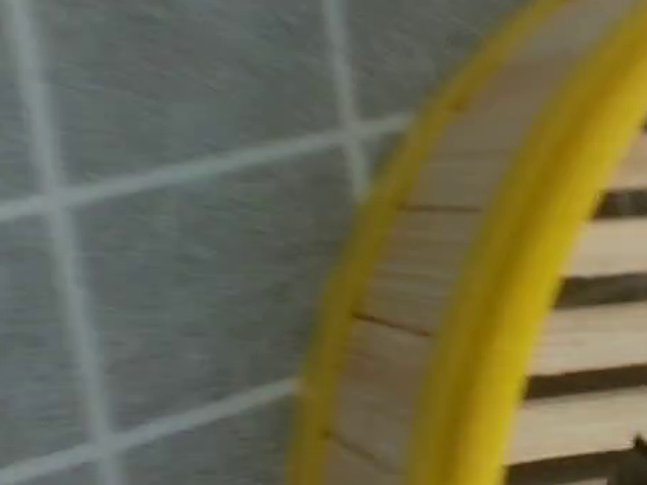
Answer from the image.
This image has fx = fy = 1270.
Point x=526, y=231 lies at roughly 15.3 centimeters from the camera.
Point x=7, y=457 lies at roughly 19.9 centimeters from the camera.
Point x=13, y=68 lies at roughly 20.2 centimeters from the camera.
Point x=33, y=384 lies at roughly 20.1 centimeters from the camera.
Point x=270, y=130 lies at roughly 21.4 centimeters from the camera.
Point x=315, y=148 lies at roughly 21.6 centimeters from the camera.
